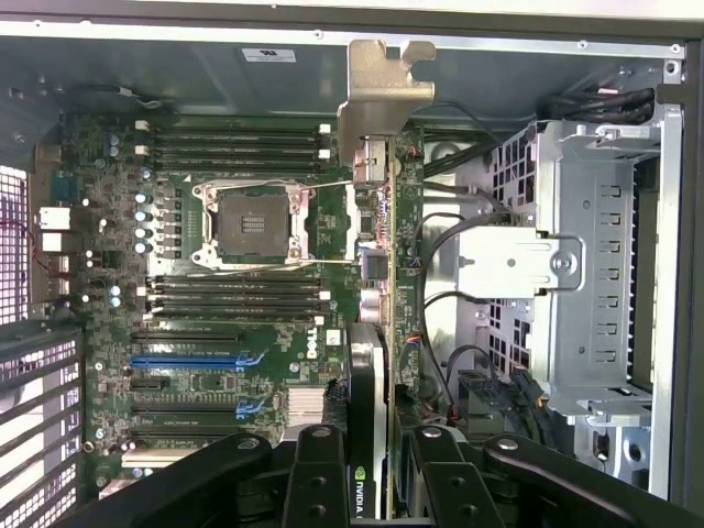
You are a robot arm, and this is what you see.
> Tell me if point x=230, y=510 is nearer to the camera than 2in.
No
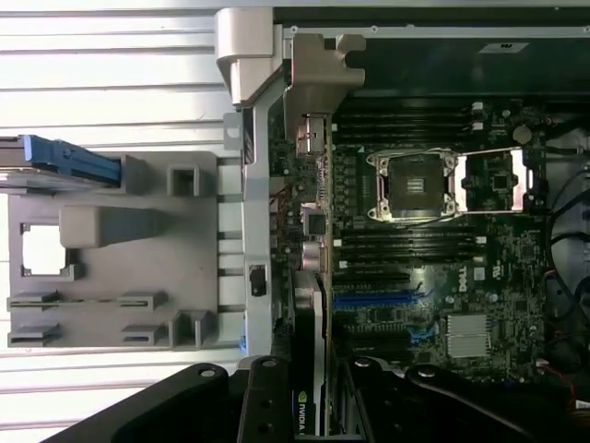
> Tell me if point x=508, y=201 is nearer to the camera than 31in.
Yes
